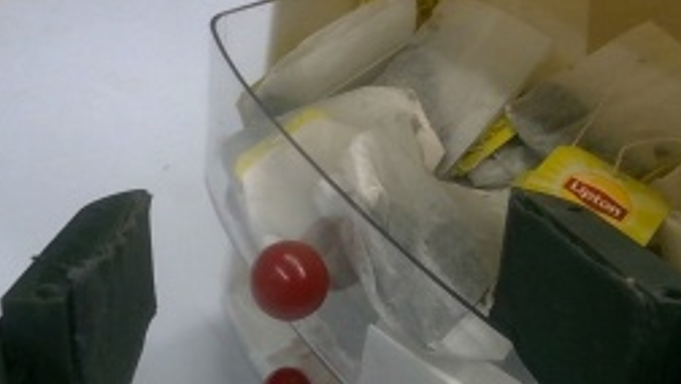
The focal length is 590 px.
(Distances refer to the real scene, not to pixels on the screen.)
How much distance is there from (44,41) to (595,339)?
0.399 meters

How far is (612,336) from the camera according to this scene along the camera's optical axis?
0.248 feet

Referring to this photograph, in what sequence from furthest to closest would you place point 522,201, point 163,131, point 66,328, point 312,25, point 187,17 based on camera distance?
1. point 187,17
2. point 163,131
3. point 312,25
4. point 522,201
5. point 66,328

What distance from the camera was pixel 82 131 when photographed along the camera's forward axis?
0.331m

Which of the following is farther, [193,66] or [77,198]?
[193,66]

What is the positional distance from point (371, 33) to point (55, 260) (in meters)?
0.127

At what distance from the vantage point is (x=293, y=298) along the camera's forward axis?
5.11 inches

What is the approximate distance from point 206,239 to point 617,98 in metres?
0.198

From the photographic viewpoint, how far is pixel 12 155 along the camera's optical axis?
30.5cm

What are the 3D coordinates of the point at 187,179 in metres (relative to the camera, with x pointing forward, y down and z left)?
(0.326, -0.007, 0.087)

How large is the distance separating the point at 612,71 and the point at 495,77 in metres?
0.033

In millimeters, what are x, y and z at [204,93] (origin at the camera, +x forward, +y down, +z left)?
(383, -66, 91)

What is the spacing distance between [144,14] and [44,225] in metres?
0.212

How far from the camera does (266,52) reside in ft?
0.548

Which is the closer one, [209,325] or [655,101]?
[655,101]

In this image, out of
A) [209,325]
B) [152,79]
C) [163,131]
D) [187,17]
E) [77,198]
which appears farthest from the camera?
[187,17]

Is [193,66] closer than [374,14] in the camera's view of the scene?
No

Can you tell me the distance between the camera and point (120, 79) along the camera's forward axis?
370 mm

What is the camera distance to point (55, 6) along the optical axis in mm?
408

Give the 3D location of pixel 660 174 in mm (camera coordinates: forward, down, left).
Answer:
(174, -5, -88)

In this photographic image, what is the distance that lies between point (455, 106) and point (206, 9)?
12.91 inches

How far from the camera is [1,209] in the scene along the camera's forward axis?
0.916 feet

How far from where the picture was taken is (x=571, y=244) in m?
0.084
